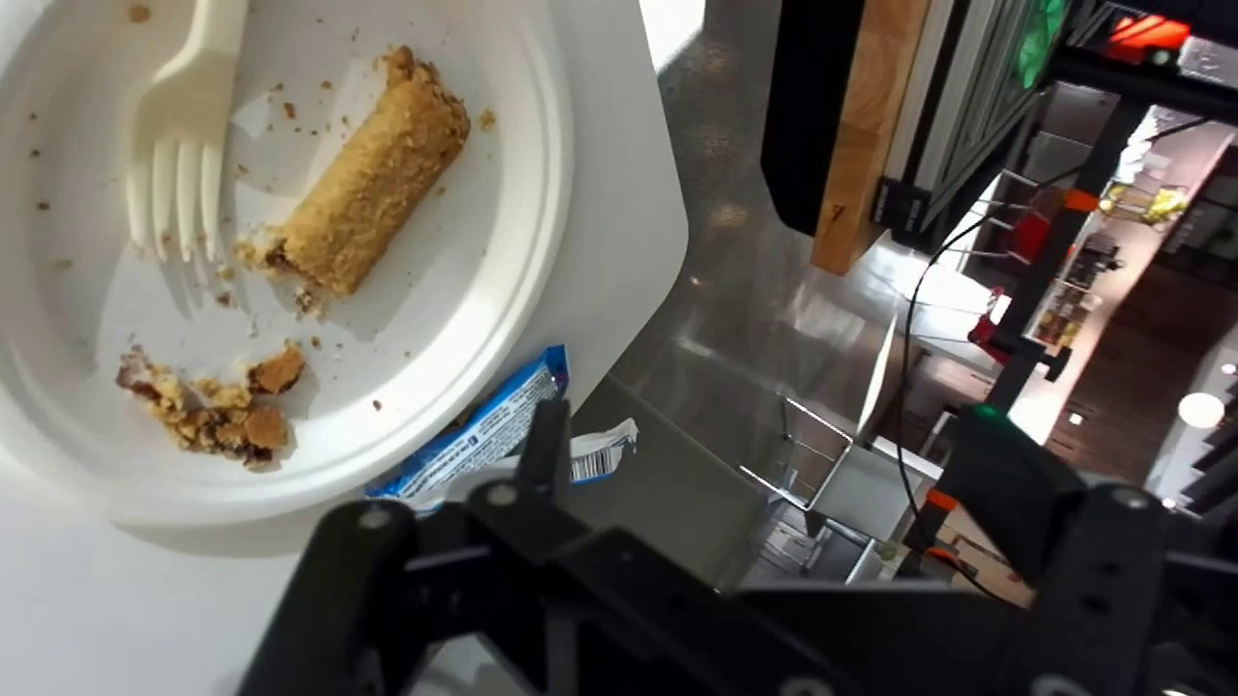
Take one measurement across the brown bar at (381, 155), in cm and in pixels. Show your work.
True span ≈ 8.5 cm
Endpoints: (290, 276), (440, 79)
Span in pixels = sqrt((440 - 290)^2 + (276 - 79)^2) = 248 px
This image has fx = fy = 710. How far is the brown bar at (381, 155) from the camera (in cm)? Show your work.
Depth = focal length * true span / span in pixels = 710 * 8.5 / 248 = 24.3 cm
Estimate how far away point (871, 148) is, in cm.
47.2
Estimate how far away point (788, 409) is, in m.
3.714
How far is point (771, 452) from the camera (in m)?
3.831
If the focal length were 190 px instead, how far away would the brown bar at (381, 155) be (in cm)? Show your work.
Depth = focal length * true span / span in pixels = 190 * 8.5 / 248 = 6.5 cm
